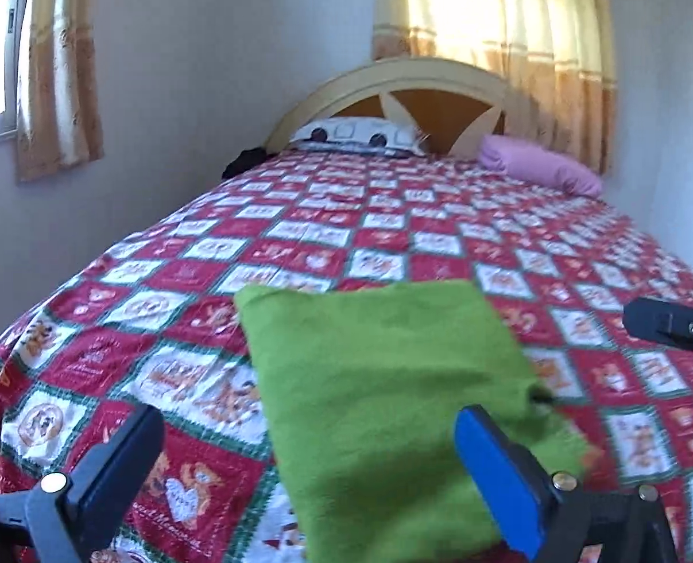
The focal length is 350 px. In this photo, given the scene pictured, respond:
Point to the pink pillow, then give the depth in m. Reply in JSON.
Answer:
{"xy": [539, 164], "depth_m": 1.299}

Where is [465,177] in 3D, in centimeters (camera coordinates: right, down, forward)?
(44.9, -39.1, 123.1)

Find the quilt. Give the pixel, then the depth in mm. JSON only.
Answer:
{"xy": [179, 374], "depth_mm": 275}

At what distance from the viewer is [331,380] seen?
0.21 meters

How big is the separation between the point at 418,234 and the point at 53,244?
51.83 inches

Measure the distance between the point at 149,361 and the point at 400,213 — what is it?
569 millimetres

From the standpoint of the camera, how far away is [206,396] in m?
0.26

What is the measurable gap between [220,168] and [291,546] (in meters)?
2.19

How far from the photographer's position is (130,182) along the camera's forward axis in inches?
55.20

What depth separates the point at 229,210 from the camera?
0.70 meters

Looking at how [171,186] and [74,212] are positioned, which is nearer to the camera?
[74,212]

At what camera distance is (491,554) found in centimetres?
15.2

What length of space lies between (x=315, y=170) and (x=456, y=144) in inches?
40.05

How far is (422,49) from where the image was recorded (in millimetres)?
1584

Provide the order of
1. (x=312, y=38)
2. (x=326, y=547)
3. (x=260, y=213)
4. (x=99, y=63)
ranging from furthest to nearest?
(x=312, y=38) → (x=99, y=63) → (x=260, y=213) → (x=326, y=547)

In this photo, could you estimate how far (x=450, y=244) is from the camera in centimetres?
57.3

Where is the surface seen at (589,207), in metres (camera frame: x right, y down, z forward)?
(0.954, -0.301, 1.118)

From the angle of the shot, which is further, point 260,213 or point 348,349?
point 260,213

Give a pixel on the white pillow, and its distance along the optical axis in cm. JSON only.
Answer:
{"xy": [356, 136], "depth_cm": 150.9}

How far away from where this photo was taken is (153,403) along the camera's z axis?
0.792 ft

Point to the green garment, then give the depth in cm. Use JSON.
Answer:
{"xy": [386, 408], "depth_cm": 19.5}
